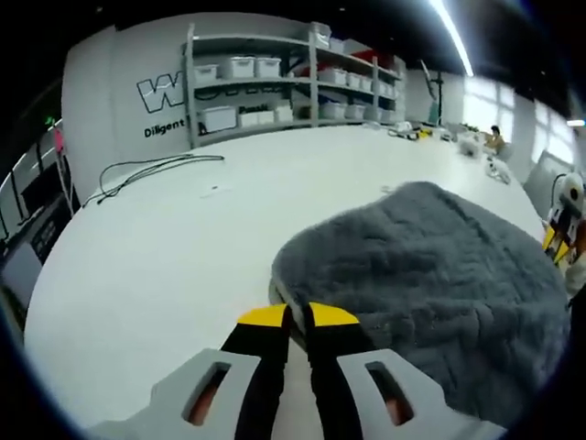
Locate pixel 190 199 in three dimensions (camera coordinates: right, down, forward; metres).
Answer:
(-0.178, -0.035, 0.293)

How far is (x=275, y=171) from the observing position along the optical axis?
14.97 inches

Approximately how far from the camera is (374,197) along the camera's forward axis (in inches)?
10.65

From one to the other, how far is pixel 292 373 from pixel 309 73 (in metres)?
3.387

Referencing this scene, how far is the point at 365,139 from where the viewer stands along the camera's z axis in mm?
711

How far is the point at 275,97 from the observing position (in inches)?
95.59

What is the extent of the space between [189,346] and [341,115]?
322.2cm

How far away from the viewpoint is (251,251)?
18.2cm

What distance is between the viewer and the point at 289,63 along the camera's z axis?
7.384 feet

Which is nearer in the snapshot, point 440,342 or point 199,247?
point 440,342

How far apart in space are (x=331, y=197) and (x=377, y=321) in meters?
0.196

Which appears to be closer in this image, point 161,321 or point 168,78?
point 161,321

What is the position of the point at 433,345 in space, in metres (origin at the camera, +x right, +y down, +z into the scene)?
(0.085, 0.077, 0.078)

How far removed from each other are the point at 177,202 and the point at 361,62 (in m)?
3.474

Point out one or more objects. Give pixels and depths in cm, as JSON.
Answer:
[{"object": "towel", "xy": [439, 275], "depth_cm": 12.4}, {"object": "table", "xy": [175, 247], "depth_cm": 18.7}]

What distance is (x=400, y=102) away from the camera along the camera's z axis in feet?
12.078

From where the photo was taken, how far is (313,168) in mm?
393

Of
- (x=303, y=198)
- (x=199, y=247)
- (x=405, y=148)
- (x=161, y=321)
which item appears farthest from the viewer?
(x=405, y=148)
